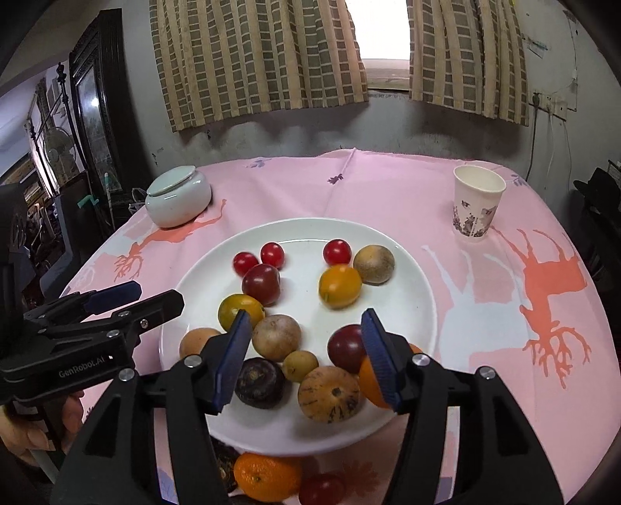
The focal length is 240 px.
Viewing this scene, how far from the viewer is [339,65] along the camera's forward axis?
0.61m

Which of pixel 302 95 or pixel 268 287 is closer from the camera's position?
pixel 268 287

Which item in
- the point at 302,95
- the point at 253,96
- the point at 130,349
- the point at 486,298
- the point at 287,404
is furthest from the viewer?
the point at 253,96

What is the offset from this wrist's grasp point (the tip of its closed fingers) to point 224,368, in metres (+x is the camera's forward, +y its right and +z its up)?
(-0.053, -0.032, -0.006)

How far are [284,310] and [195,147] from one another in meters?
1.18

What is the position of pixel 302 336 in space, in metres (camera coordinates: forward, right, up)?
(0.206, -0.004, -0.075)

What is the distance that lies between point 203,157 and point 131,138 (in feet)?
1.71

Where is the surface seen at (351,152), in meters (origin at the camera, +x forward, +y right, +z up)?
(0.479, 0.094, 0.220)

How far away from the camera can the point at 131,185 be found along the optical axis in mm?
1084

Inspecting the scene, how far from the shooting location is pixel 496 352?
0.494 ft

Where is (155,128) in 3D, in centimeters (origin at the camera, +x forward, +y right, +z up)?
(103.3, -87.4, 72.0)

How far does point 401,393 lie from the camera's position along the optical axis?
6.5 cm

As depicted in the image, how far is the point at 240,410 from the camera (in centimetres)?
15.5

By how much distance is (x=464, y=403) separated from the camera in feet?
0.20

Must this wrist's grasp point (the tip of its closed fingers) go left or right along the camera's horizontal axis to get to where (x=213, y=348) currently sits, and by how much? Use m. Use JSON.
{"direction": "left", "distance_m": 0.039}

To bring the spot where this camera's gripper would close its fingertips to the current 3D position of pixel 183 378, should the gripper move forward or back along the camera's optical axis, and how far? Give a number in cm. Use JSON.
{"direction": "back", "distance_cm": 6.5}

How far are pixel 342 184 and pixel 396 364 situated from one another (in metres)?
0.35

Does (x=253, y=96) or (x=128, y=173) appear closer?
(x=253, y=96)

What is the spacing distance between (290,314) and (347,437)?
132mm

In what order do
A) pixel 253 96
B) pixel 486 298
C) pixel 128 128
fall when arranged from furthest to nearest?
pixel 128 128 → pixel 253 96 → pixel 486 298

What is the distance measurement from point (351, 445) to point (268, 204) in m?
0.35

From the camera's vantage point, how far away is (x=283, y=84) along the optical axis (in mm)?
661

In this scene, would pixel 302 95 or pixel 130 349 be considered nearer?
pixel 130 349

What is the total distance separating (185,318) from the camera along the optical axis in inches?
8.68

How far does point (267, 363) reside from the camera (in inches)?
6.60

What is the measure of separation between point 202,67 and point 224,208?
2.726 ft

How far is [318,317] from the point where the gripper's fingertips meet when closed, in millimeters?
94
